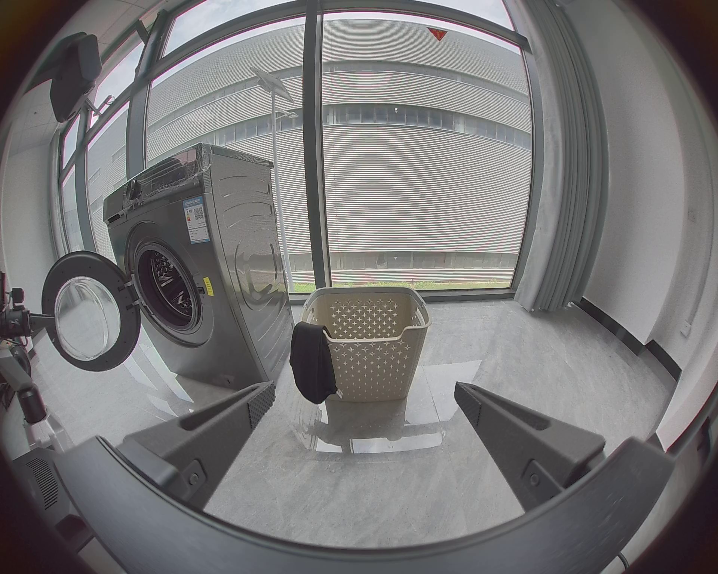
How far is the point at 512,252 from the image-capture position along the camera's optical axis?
1.221 meters

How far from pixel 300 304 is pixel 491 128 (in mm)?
1727

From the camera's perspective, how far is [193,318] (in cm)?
50.4

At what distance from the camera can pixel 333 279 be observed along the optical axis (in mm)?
1329

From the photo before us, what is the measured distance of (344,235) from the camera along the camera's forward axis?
1.200 m

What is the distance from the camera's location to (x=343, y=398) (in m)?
0.636

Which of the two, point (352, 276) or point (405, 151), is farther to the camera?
point (352, 276)

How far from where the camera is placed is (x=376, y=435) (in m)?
0.530

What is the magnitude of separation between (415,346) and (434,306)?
2.607ft

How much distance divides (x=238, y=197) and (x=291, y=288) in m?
0.885

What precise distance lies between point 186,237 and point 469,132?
1472 millimetres

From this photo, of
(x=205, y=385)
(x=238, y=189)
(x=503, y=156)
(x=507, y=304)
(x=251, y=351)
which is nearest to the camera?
(x=238, y=189)

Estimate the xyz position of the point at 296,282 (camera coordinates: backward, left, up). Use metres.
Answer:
(-1.293, 0.429, 0.025)

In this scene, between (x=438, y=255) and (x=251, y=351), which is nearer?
(x=251, y=351)

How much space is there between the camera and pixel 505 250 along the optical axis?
3.993ft

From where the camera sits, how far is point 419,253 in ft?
4.092

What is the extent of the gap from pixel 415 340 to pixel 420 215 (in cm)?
89.0

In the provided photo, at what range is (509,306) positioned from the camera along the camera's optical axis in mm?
1192

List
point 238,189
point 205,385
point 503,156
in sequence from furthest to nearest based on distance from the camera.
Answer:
point 503,156 → point 205,385 → point 238,189

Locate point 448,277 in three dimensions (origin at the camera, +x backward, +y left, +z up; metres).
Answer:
(-1.320, -0.637, 0.061)

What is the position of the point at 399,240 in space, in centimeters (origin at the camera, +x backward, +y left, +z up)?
(-120.8, -25.2, 29.4)

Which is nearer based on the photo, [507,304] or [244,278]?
[244,278]

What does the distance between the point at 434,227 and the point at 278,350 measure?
112.3 centimetres
